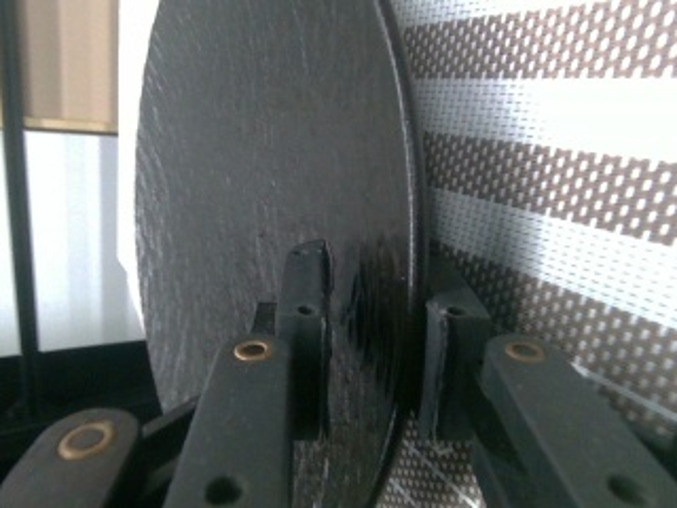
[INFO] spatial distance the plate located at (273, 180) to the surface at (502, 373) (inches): 3.7
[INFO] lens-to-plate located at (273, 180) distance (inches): 5.4
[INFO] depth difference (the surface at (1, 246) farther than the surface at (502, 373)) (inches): 42.4
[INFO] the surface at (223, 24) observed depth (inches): 6.1
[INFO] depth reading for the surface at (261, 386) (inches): 2.4
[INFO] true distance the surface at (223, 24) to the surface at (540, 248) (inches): 5.1
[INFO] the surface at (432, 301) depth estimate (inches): 2.8
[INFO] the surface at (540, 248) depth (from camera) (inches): 3.3
